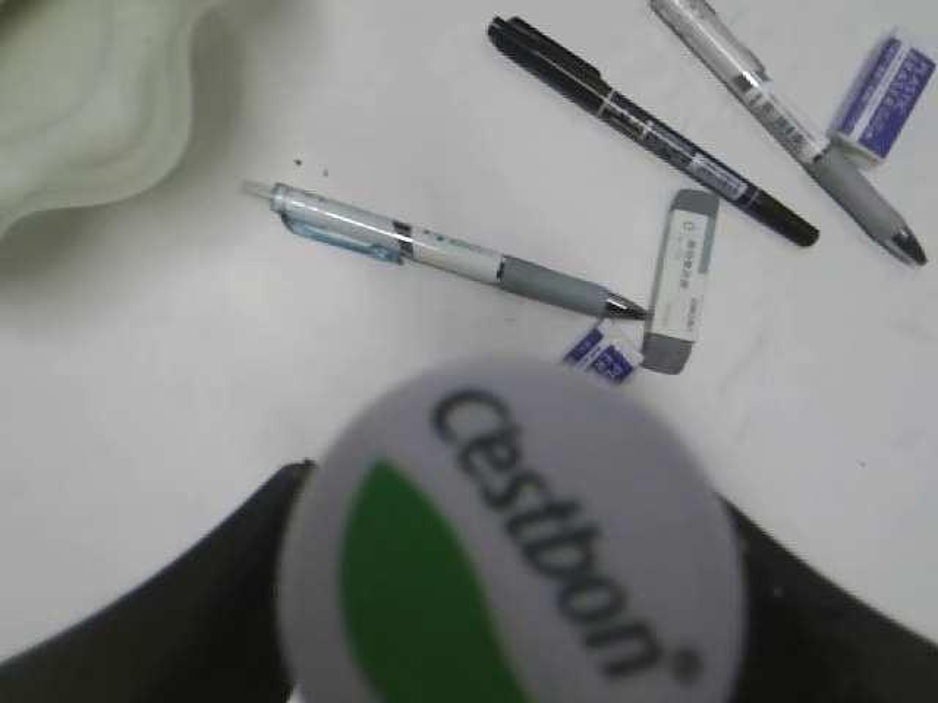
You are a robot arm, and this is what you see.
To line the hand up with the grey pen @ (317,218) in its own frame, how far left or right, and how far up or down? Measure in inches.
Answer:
2.2 left, then 0.8 up
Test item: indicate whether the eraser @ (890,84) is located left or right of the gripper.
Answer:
right
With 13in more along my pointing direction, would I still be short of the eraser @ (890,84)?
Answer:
Nope
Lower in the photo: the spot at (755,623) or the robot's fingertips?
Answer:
The spot at (755,623)
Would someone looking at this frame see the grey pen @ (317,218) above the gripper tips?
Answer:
Yep
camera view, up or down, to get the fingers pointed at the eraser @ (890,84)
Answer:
up
